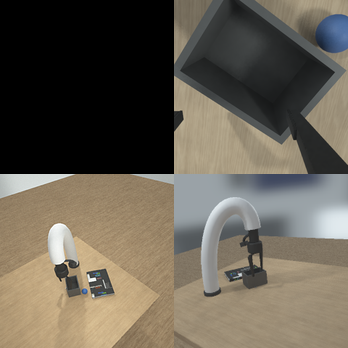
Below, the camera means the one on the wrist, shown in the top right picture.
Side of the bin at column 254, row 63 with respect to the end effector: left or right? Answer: right
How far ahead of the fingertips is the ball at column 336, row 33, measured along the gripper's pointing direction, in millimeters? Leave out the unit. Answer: 39
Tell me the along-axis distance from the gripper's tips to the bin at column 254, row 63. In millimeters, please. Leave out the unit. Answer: 74
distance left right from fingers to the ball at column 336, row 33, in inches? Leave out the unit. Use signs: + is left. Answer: -3.7
